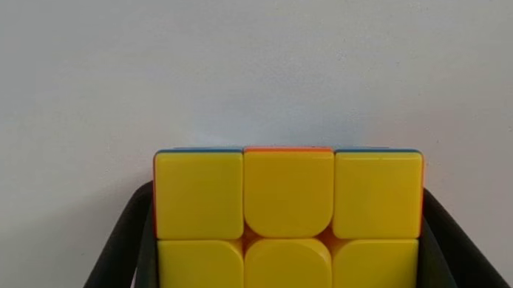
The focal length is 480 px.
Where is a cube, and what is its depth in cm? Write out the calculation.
Pixel: (287, 275)
Endpoints: (245, 282), (332, 280)
Size in pixels = sqrt((332 - 245)^2 + (282 - 280)^2) = 87 px
Physical size: about 2.0 cm
Depth = focal length * physical size / size in pixels = 480 * 2.0 / 87 = 11.0 cm
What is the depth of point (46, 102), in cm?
14.8
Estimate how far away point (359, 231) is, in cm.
11.1
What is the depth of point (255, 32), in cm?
14.6
